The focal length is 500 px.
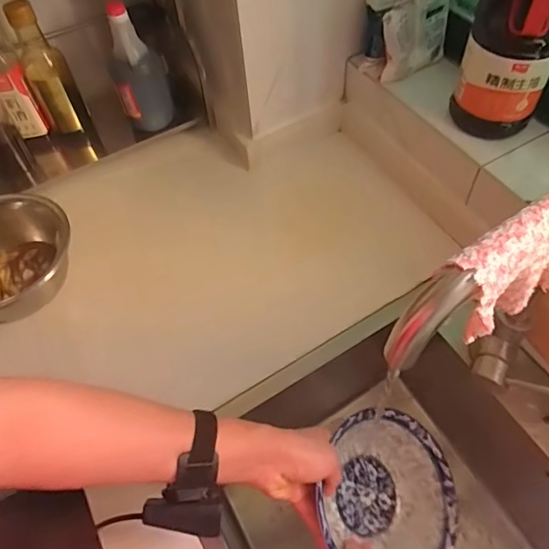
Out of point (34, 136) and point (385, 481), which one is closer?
point (385, 481)

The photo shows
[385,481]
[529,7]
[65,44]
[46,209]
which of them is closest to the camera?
[529,7]

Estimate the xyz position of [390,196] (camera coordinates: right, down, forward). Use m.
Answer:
(0.203, -0.142, 0.850)

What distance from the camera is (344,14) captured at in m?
0.722

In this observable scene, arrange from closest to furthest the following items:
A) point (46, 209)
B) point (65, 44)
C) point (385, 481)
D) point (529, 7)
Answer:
1. point (529, 7)
2. point (385, 481)
3. point (46, 209)
4. point (65, 44)

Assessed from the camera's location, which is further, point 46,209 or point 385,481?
point 46,209

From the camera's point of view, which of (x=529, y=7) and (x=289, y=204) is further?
(x=289, y=204)

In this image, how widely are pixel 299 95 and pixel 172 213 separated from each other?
302 mm

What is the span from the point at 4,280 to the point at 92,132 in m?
0.304

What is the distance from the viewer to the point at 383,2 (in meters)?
0.691

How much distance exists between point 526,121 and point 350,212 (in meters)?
0.322

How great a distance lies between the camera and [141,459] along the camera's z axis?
1.411 feet

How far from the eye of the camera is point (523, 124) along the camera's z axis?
656mm

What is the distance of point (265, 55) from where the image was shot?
0.738m

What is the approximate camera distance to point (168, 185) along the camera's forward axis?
86.7 cm

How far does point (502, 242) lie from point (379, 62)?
55.4 cm

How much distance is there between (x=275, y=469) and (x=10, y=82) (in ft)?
2.232

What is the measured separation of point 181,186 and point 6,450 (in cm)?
56.9

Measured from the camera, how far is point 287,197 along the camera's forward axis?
2.889 feet

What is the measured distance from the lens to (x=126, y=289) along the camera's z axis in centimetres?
86.5

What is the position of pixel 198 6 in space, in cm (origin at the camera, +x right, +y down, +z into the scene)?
(-11.6, -41.5, 71.9)

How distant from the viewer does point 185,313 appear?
883 mm

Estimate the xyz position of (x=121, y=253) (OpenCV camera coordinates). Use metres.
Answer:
(-0.264, -0.043, 0.865)
